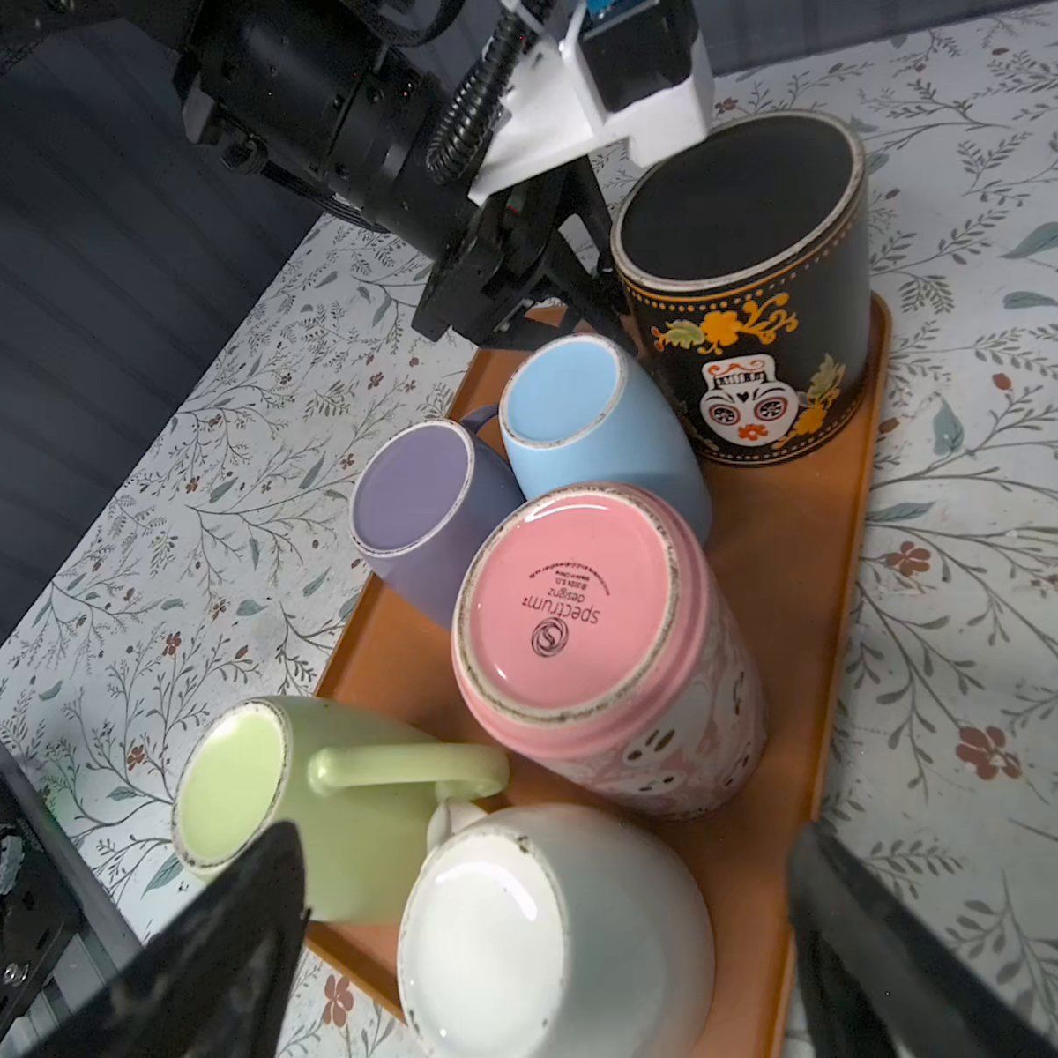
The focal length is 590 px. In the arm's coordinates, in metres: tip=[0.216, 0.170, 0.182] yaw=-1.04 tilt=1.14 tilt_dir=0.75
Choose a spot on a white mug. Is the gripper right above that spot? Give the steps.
White mug: pixel (555, 927)
Spot straight below the gripper: (729, 922)
Error right in the picture ≈ -0.026 m
Error up in the picture ≈ -0.005 m
Picture right, in the arm's axes = (cos(yaw), sin(yaw)) = (cos(-1.04), sin(-1.04)) = (0.506, -0.862)
Picture up, in the arm's axes = (-sin(yaw), cos(yaw)) = (0.862, 0.506)
Move = error right · picture right + error up · picture up = -0.026 · (0.506, -0.862) + (-0.005) · (0.862, 0.506) = (-0.017, 0.020) m
Target = tip + move = (0.216, 0.170) + (-0.017, 0.020) = (0.199, 0.190) m
Distance to move = √((-0.017)² + 0.020²) = 0.026 m
Lined up (within 0.02 m)? 0.026 ≥ 0.02, so no
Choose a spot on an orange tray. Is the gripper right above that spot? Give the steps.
Orange tray: pixel (785, 560)
Spot straight below the gripper: (729, 922)
Error right in the picture ≈ 0.051 m
Error up in the picture ≈ 0.132 m
Picture right, in the arm's axes = (cos(yaw), sin(yaw)) = (cos(-1.04), sin(-1.04)) = (0.506, -0.862)
Picture up, in the arm's axes = (-sin(yaw), cos(yaw)) = (0.862, 0.506)
Move = error right · picture right + error up · picture up = 0.051 · (0.506, -0.862) + 0.132 · (0.862, 0.506) = (0.140, 0.023) m
Target = tip + move = (0.216, 0.170) + (0.140, 0.023) = (0.356, 0.193) m
Distance to move = √(0.140² + 0.023²) = 0.142 m
Lined up (within 0.02 m)? 0.142 ≥ 0.02, so no
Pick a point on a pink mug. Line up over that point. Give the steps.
Pink mug: pixel (603, 663)
Spot straight below the gripper: (729, 922)
Error right in the picture ≈ -0.005 m
Error up in the picture ≈ 0.052 m
Picture right, in the arm's axes = (cos(yaw), sin(yaw)) = (cos(-1.04), sin(-1.04)) = (0.506, -0.862)
Picture up, in the arm's axes = (-sin(yaw), cos(yaw)) = (0.862, 0.506)
Move = error right · picture right + error up · picture up = -0.005 · (0.506, -0.862) + 0.052 · (0.862, 0.506) = (0.042, 0.031) m
Target = tip + move = (0.216, 0.170) + (0.042, 0.031) = (0.258, 0.201) m
Distance to move = √(0.042² + 0.031²) = 0.052 m
Lined up before moving (within 0.02 m)? 0.052 ≥ 0.02, so no
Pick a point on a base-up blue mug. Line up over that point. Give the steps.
Base-up blue mug: pixel (591, 424)
Spot straight below the gripper: (729, 922)
Error right in the picture ≈ -0.006 m
Error up in the picture ≈ 0.145 m
Picture right, in the arm's axes = (cos(yaw), sin(yaw)) = (cos(-1.04), sin(-1.04)) = (0.506, -0.862)
Picture up, in the arm's axes = (-sin(yaw), cos(yaw)) = (0.862, 0.506)
Move = error right · picture right + error up · picture up = -0.006 · (0.506, -0.862) + 0.145 · (0.862, 0.506) = (0.122, 0.079) m
Target = tip + move = (0.216, 0.170) + (0.122, 0.079) = (0.338, 0.249) m
Distance to move = √(0.122² + 0.079²) = 0.145 m
Lined up before moving (within 0.02 m)? 0.145 ≥ 0.02, so no
